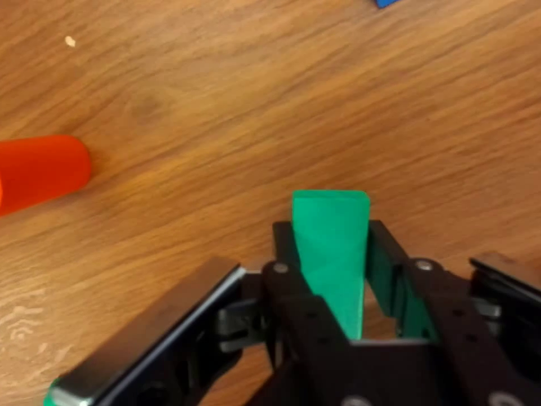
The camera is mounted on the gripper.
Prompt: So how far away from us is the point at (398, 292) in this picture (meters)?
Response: approx. 0.134 meters

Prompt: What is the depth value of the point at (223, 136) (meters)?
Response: approx. 0.194 meters

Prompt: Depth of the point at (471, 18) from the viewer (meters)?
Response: approx. 0.168 meters

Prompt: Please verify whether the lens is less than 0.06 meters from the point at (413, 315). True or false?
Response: false

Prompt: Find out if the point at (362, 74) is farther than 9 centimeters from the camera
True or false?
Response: true

